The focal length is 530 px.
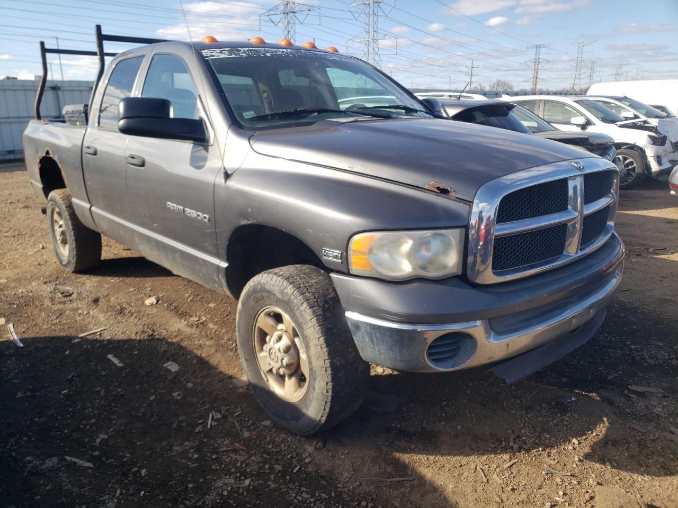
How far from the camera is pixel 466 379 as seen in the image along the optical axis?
317 centimetres

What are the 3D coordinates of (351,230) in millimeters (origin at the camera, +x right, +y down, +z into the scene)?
(54, -96, 2205)

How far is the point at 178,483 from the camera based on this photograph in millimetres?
2398

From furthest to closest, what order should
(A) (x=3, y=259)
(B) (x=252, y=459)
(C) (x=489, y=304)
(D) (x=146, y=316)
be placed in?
(A) (x=3, y=259)
(D) (x=146, y=316)
(B) (x=252, y=459)
(C) (x=489, y=304)

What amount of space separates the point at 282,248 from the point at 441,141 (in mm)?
1058

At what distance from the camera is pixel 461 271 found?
2.18 meters

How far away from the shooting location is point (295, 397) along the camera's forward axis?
265cm

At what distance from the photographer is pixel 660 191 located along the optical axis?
9898 mm

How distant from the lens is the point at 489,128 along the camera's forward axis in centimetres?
316

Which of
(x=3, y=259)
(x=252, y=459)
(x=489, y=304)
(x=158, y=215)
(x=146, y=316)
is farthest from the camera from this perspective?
(x=3, y=259)

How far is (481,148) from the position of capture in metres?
2.52

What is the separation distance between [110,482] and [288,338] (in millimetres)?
1029

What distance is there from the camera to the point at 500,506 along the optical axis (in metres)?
2.21

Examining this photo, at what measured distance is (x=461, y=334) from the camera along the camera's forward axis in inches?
85.4

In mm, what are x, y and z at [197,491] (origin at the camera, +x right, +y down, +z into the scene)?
(-628, 1055, 2348)

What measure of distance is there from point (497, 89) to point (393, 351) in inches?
1586

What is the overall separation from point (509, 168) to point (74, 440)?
99.0 inches

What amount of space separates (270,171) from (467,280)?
109cm

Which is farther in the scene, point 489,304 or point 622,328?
point 622,328

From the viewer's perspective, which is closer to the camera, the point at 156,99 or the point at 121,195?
the point at 156,99

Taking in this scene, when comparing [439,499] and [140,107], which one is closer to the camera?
[439,499]

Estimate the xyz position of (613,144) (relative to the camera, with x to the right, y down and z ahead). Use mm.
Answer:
(3781, -1506, 7297)

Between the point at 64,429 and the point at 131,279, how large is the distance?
239cm
